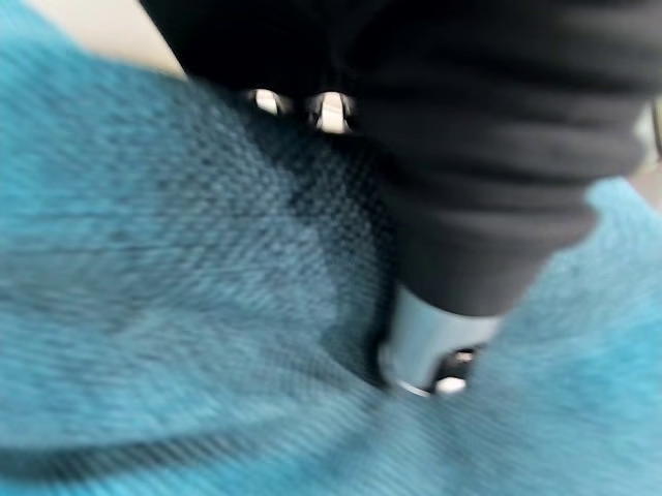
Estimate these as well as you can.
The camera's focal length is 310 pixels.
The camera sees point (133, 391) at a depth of 0.069 m.
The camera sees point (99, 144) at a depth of 0.069 m.
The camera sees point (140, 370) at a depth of 0.069 m.
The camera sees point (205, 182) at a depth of 0.074 m.
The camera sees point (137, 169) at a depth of 0.071 m.
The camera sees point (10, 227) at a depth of 0.063 m.
